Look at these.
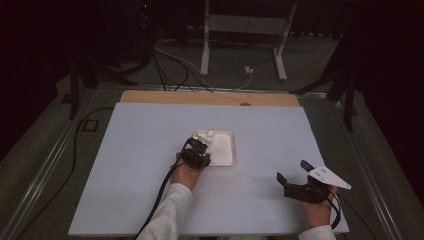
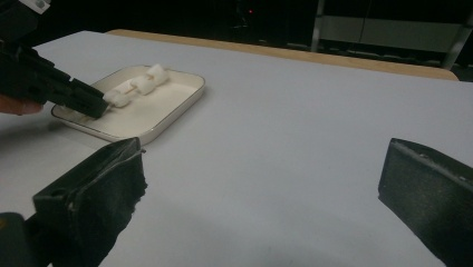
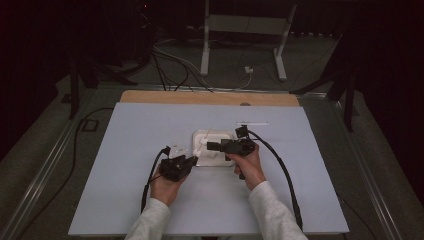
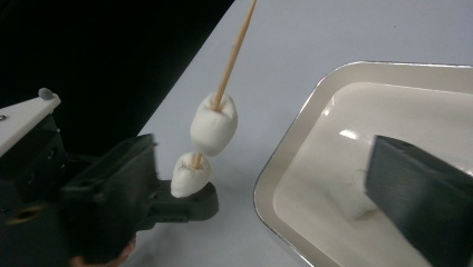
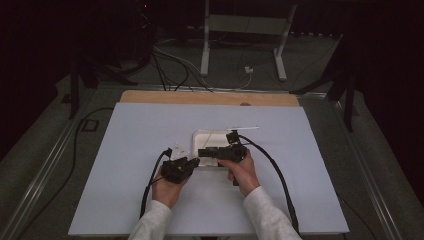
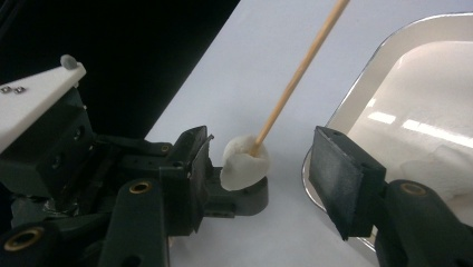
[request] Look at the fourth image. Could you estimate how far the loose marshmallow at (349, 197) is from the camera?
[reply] Approx. 0.5 feet
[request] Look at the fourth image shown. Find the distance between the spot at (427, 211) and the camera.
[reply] Approx. 0.2 feet
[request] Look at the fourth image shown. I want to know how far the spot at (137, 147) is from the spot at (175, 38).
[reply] Approx. 2.2 feet
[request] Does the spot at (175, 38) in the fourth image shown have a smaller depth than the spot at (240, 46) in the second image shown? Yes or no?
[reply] No
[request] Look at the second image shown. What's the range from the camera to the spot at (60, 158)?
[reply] Approx. 0.8 feet
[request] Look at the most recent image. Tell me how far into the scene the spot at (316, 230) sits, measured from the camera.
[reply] Approx. 0.6 feet
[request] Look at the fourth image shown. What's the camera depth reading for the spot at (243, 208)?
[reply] Approx. 0.7 feet
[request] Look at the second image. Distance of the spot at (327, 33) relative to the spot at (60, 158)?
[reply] Approx. 5.7 feet
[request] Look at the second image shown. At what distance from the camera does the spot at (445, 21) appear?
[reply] Approx. 4.3 feet
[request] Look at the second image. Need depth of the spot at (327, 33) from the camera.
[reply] Approx. 5.3 feet
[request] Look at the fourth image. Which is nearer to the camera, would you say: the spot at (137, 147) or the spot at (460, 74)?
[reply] The spot at (137, 147)
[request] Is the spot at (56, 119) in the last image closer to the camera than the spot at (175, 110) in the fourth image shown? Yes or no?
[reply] Yes
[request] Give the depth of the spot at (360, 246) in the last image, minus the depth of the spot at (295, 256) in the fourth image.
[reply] -0.1 feet
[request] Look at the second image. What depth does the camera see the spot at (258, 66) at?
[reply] Approx. 1.3 feet
